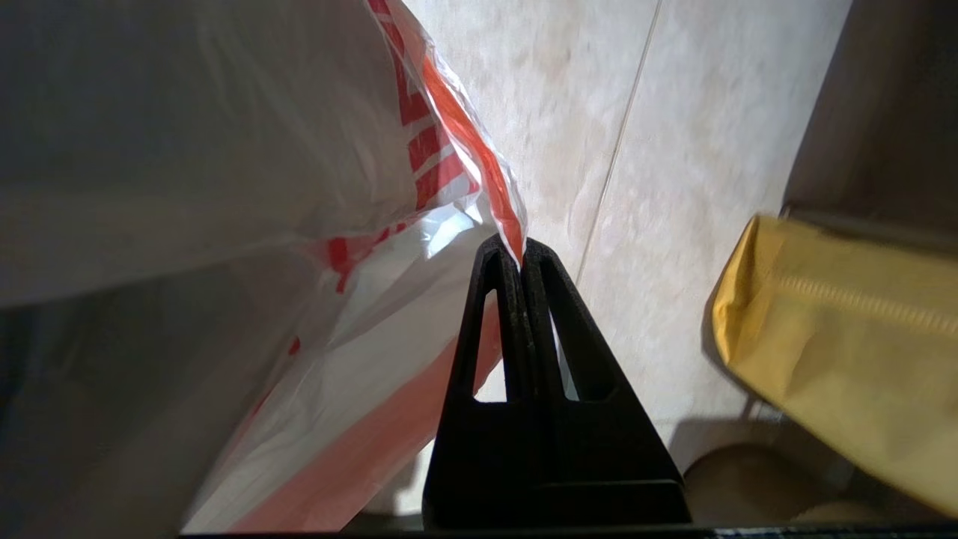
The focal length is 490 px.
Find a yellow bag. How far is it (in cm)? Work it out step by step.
Pixel: (836, 305)
Edge pixels: (827, 443), (875, 243)
Apparent size = sqrt((875 - 827)^2 + (443 - 243)^2) = 206 px
True size: about 17.2 cm
Distance from the camera = focal length * true size / apparent size = 490 * 17.2 / 206 = 40.9 cm
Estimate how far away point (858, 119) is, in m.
0.51
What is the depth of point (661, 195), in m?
0.42
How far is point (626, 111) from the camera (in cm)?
38.4
